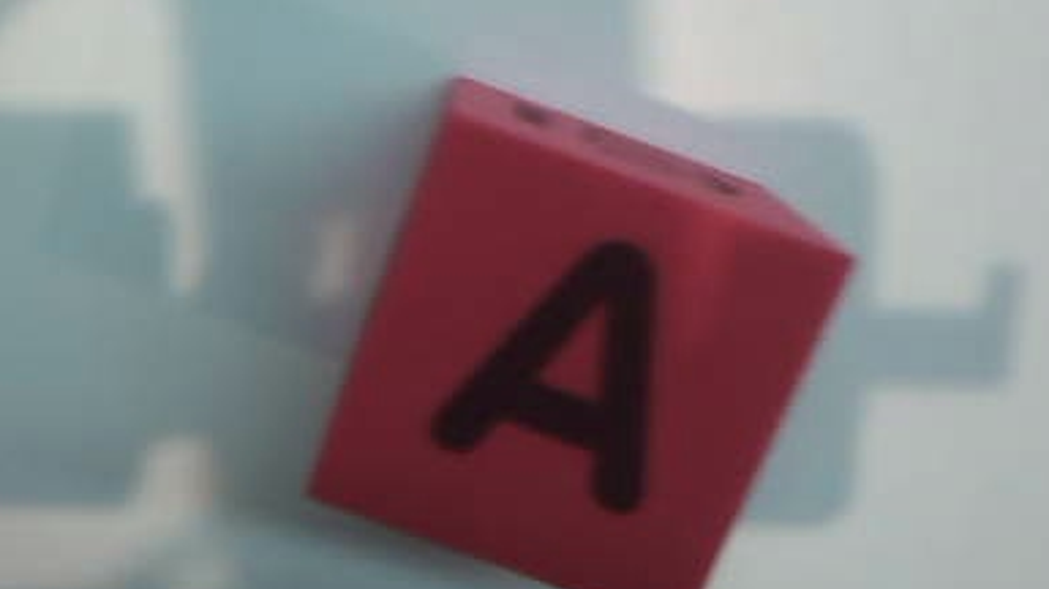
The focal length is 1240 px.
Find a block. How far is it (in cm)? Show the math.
Pixel: (600, 312)
Edges: (382, 285), (774, 427)
Size in the image = √((774 - 382)² + (427 - 285)²) = 417 px
True size ≈ 5.0 cm
Depth = focal length × true size / size in the image = 1240 × 5.0 / 417 = 14.9 cm
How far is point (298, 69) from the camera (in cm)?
19.5
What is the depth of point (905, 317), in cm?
19.8
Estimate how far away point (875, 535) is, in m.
0.20
